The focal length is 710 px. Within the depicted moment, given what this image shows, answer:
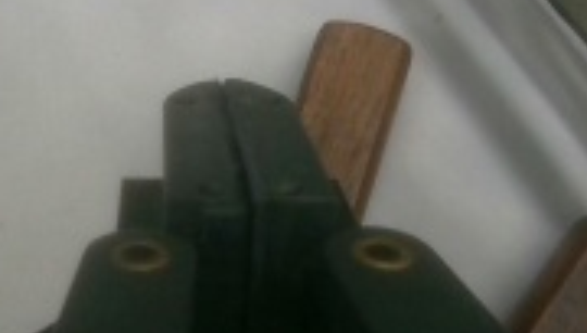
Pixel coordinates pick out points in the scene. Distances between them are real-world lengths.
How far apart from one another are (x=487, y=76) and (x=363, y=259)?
0.236ft

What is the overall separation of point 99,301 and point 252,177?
0.078 feet

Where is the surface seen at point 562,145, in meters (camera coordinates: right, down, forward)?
(0.045, -0.004, 0.131)

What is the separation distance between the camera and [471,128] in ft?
0.429

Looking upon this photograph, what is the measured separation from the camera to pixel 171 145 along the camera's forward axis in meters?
0.085

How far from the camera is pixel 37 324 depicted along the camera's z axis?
0.116 metres

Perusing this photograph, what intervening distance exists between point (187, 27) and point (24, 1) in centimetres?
3.3

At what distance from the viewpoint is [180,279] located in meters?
0.067

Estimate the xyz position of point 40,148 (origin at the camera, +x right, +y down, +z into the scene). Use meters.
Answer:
(-0.046, -0.003, 0.123)

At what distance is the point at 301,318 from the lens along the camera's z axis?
0.259 ft

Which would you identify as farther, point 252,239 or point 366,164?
point 366,164

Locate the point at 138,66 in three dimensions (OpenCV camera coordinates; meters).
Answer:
(-0.029, -0.018, 0.129)

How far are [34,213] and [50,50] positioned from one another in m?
0.031

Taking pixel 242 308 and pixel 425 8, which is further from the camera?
pixel 425 8

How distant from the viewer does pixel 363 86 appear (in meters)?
0.120

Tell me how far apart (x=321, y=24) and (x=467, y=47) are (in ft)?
0.087

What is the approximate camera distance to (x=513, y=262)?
0.411 ft

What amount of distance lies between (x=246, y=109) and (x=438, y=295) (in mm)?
36

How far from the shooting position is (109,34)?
0.427 feet

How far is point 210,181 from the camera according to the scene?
0.079 meters

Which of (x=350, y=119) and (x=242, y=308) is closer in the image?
(x=242, y=308)
